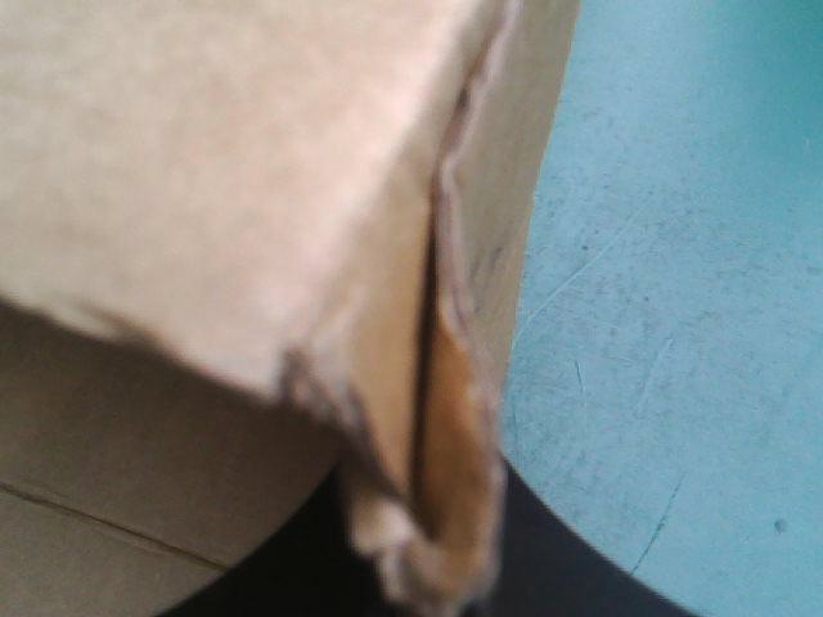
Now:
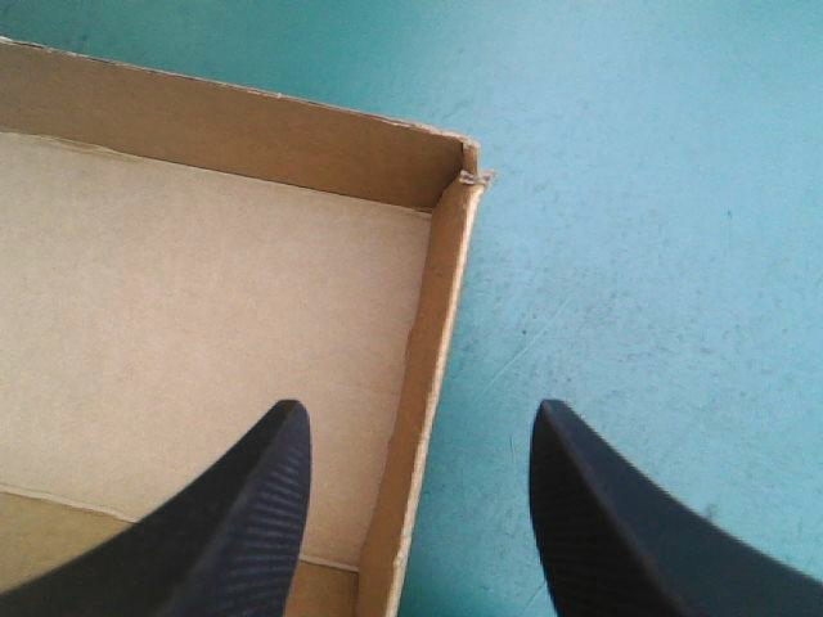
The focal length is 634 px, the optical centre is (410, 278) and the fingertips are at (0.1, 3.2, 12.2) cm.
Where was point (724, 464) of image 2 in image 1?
out of view
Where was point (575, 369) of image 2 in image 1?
[653, 287]
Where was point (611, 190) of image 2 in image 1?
[673, 114]
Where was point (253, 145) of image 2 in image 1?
out of view
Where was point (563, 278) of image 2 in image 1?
[627, 195]
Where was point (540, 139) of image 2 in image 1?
[588, 73]
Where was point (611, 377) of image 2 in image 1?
[699, 296]
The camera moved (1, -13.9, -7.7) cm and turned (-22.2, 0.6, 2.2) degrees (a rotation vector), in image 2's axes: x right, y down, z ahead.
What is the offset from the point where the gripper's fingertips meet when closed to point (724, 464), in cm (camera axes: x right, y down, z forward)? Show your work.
Match in image 1: out of view, so can't triangulate
Estimated depth ≈ 30.2 cm
Right of the camera ≈ 14.8 cm
Down from the camera ≈ 8.8 cm
From the fingertips = (right, down, depth) - fingertips = (14.8, 8.8, 30.2) - (0.1, 3.2, 12.2) = (14.7, 5.6, 18.0) cm
If I closed now, would that point be between the fingertips? no
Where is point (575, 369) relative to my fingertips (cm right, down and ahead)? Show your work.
Match in image 1: (653, 287)
Lens distortion: small
Corrected for the turn = (653, 287) rotated by (22.2, -0.6, -2.2) degrees = (659, 20)
Parallax in y = 20 - 369 = -349 px
Pixels from centre = 20 - 278 = -258 px
Depth = (focal length · move down - pixels from centre · move ahead) / parallax = (634 · (-13.9) - (-258) · (-7.7)) / (-349) = (-8812.6 - 1986.6) / (-349) = -10799.2 / (-349) = 30.9 cm
Right of the camera = (x - centre x) · depth / focal length = (575 - 410) · 30.9 / 634 = 8.0 cm
Down from the camera = (y - centre y) · depth / focal length = (369 - 278) · 30.9 / 634 = 4.4 cm
From the fingertips = (right, down, depth) - fingertips = (8.0, 4.4, 30.9) - (0.1, 3.2, 12.2) = (7.9, 1.2, 18.7) cm
If I closed now, would that point be between the fingertips? no
